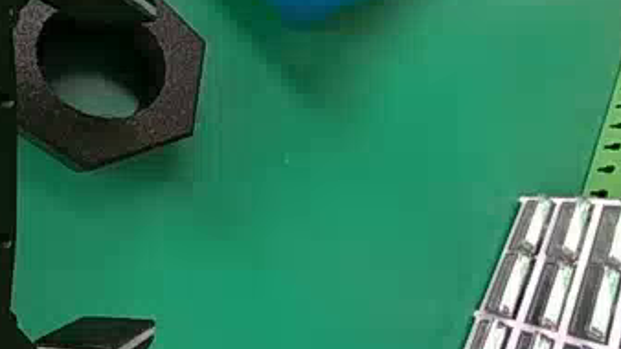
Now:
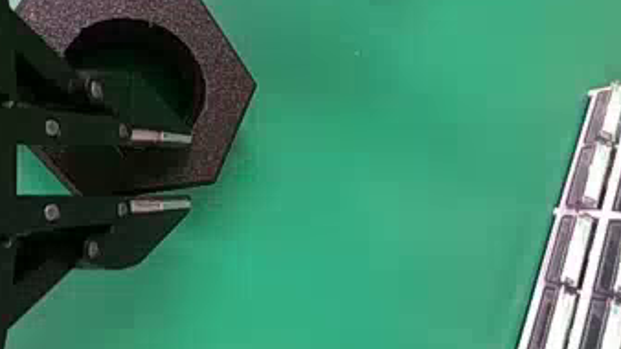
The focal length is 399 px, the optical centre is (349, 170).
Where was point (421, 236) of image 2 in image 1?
[332, 339]
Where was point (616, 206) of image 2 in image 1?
[528, 318]
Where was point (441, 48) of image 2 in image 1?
[374, 158]
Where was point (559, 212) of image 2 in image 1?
[478, 315]
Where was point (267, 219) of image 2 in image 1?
[167, 323]
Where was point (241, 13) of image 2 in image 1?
hidden
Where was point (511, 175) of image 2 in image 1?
[433, 278]
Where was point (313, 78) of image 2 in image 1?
[237, 184]
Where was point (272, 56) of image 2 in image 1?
[198, 163]
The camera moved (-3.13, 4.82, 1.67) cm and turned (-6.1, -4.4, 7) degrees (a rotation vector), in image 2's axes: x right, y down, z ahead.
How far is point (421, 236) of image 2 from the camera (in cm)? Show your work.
In image 1: (332, 339)
Lens distortion: small
Without the rotation = (332, 339) rotated by (6.1, 4.4, -7) degrees = (380, 290)
Parallax in y = 290 - 236 = 54 px
Pixels from centre = 290 - 170 = 120 px
Depth = (focal length * move down - pixels from centre * move ahead) / parallax = (399 * 4.82 - 120 * 1.67) / 54 = (1923.18 - 200.4) / 54 = 1722.78 / 54 = 31.9 cm
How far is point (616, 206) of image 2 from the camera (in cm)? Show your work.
In image 1: (528, 318)
Lens distortion: small
Without the rotation = (528, 318) rotated by (6.1, 4.4, -7) degrees = (574, 252)
Parallax in y = 252 - 206 = 46 px
Pixels from centre = 252 - 170 = 82 px
Depth = (focal length * move down - pixels from centre * move ahead) / parallax = (399 * 4.82 - 82 * 1.67) / 46 = (1923.18 - 136.94) / 46 = 1786.24 / 46 = 38.8 cm
